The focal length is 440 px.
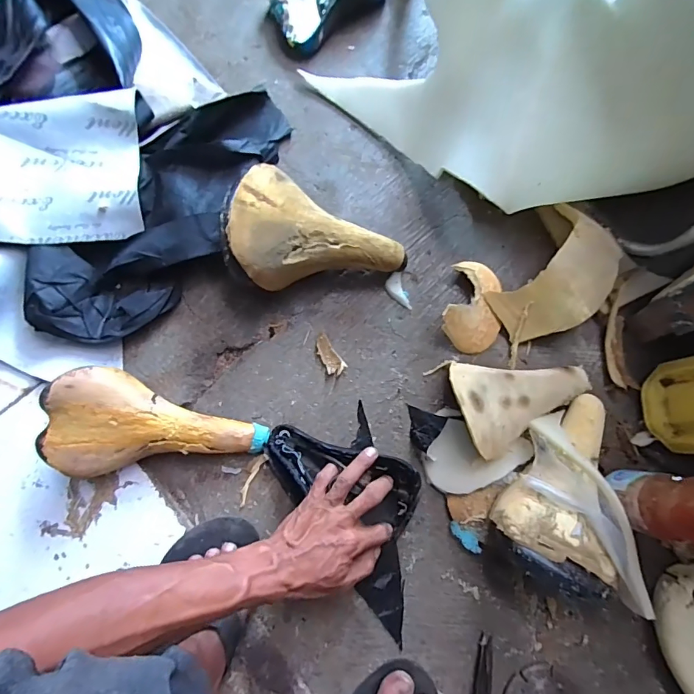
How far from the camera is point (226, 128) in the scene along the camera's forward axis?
2.162 feet

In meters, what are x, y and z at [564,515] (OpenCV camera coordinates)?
(0.241, 0.187, 0.485)

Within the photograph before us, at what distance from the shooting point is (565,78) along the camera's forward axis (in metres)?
0.491

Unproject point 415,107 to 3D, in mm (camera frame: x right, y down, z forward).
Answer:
(96, -335, 610)

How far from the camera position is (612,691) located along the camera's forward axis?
509 mm

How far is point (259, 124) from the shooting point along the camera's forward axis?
0.670 meters

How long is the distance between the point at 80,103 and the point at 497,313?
614 mm

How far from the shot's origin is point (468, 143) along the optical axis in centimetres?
54.3

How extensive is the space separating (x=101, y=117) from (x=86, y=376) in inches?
13.80

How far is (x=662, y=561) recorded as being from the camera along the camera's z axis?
1.767 feet

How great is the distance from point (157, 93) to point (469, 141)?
0.463 m

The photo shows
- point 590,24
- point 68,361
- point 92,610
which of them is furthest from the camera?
point 68,361

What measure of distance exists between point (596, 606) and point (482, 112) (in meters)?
0.614

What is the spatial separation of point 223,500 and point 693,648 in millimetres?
566

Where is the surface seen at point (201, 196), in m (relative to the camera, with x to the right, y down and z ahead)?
(-0.196, -0.203, 0.588)

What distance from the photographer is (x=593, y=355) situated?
59.0 cm

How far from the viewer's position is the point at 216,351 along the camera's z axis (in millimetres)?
601

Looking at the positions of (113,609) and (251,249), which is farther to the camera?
(251,249)

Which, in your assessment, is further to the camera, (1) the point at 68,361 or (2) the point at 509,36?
(1) the point at 68,361

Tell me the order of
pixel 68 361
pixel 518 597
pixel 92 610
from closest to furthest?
pixel 92 610 < pixel 518 597 < pixel 68 361

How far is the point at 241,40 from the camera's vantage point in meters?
0.685

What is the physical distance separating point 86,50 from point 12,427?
580 millimetres

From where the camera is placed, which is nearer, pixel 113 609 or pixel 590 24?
pixel 113 609
